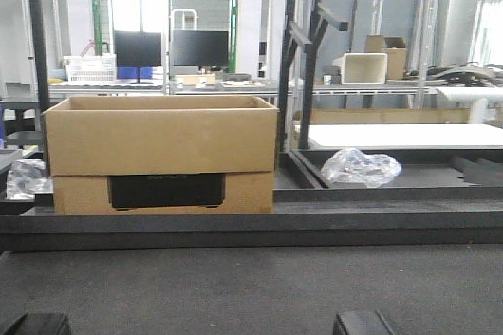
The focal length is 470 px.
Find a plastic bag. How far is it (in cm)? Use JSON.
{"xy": [350, 166], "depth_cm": 169.5}
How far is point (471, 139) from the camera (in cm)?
213.5
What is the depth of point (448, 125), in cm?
245.5
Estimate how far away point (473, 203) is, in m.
1.173
